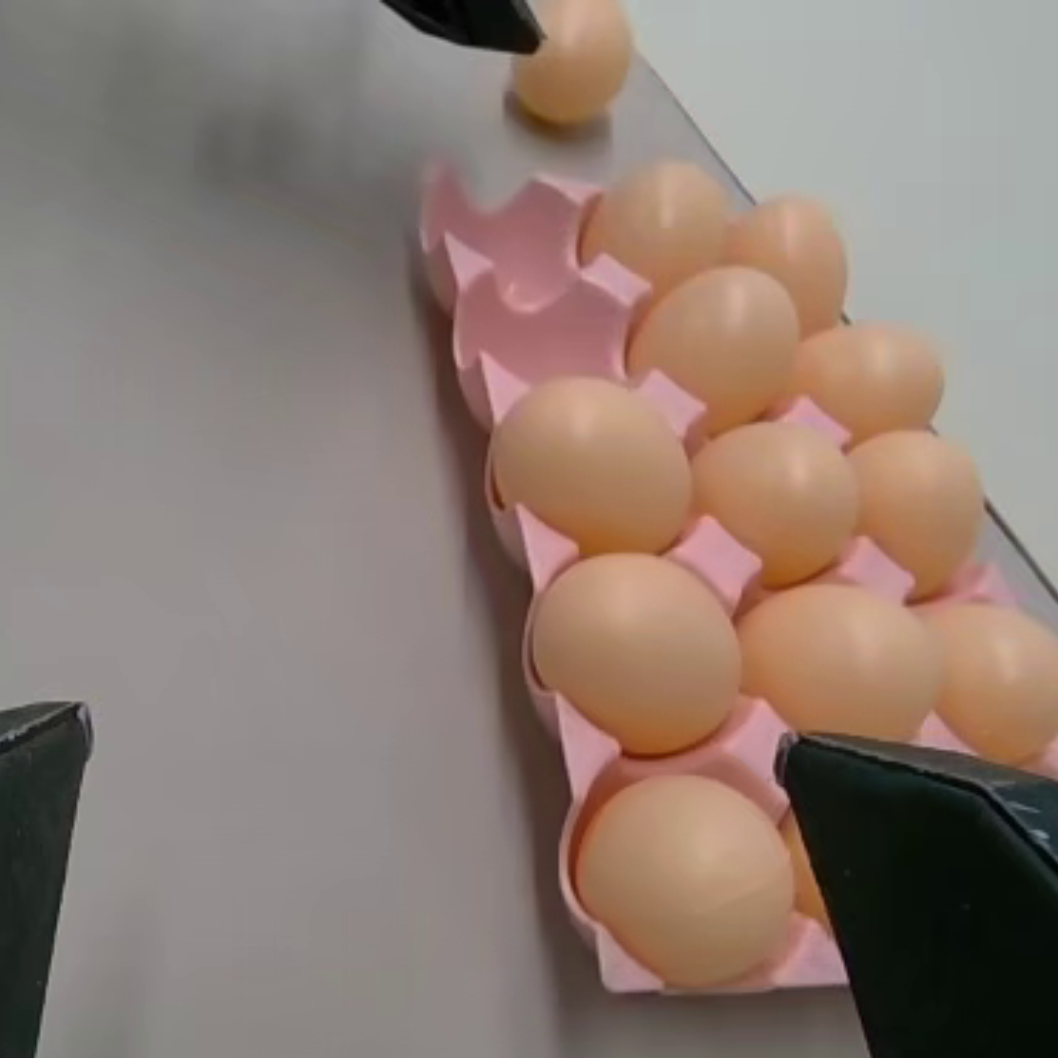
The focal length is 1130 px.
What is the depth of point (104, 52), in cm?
33.3
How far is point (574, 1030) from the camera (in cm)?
22.0
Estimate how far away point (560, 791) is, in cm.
25.1
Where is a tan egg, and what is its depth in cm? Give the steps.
Pixel: (682, 876)
Opposite edges: (608, 800), (772, 954)
Size in the image = √((772 − 608)² + (954 − 800)²) = 225 px
True size ≈ 4.0 cm
Depth = focal length × true size ÷ size in the image = 1130 × 4.0 ÷ 225 = 20.1 cm
